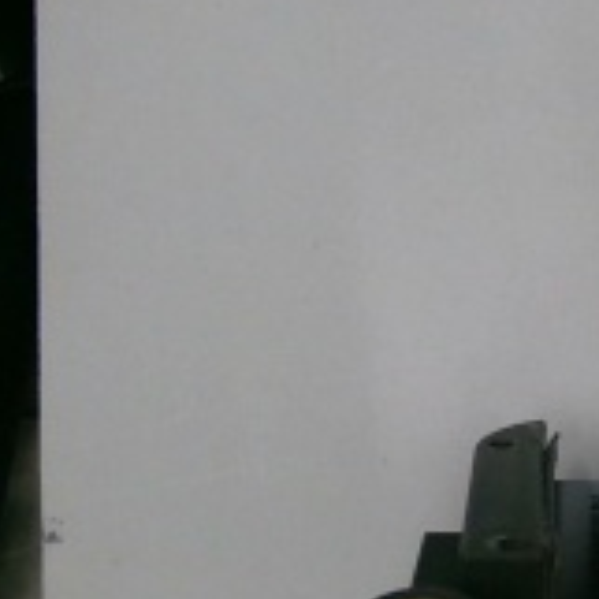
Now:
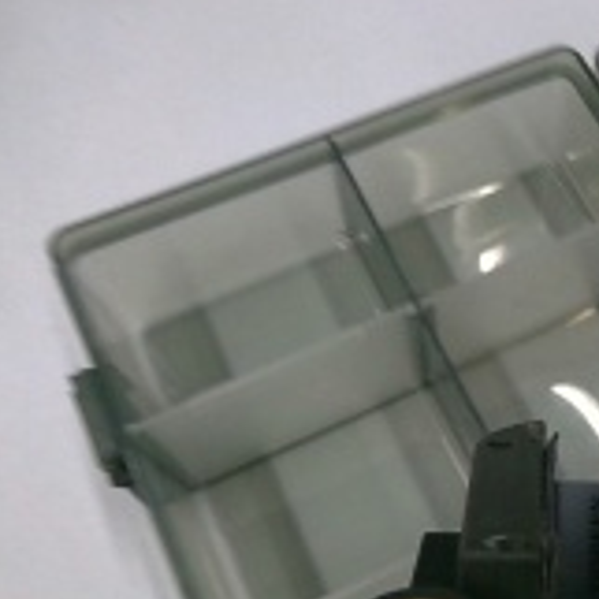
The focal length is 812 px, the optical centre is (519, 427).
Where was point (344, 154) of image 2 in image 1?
out of view
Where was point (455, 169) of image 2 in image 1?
out of view
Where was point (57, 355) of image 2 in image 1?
out of view
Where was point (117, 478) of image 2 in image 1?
out of view
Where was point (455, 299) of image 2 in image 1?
out of view
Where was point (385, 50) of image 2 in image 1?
out of view
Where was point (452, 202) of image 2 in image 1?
out of view
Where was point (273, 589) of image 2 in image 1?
out of view
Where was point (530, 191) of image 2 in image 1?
out of view
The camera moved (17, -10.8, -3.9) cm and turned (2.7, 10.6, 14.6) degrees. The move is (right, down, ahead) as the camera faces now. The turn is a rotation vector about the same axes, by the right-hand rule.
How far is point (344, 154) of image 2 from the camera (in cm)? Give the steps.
In image 1: out of view, so can't triangulate
Estimated depth ≈ 18.8 cm
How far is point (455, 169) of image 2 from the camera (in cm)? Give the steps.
In image 1: out of view, so can't triangulate
Estimated depth ≈ 21.3 cm
